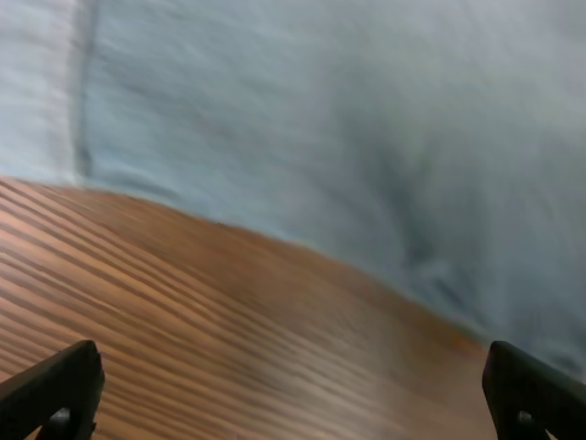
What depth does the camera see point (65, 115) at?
Roughly 15.9 cm from the viewpoint.
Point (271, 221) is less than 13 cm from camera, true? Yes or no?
No.
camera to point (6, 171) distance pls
Approximately 16.3 cm.
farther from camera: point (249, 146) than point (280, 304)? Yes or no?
No.
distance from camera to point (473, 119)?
Somewhere near 18.2 cm.
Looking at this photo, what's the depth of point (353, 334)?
Maybe 21.3 cm.
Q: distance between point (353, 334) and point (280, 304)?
I'd say 4.5 cm.
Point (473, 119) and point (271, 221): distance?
~10.5 cm
